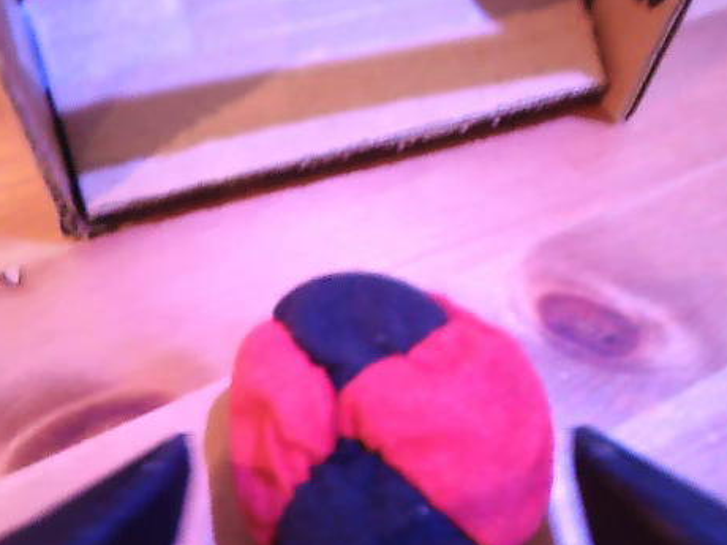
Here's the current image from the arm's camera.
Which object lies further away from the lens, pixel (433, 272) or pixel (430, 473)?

pixel (433, 272)

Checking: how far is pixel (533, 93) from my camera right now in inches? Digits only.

7.6

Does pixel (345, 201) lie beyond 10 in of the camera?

No.

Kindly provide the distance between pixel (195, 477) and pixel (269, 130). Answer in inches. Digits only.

3.4

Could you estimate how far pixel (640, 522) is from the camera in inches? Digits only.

3.9

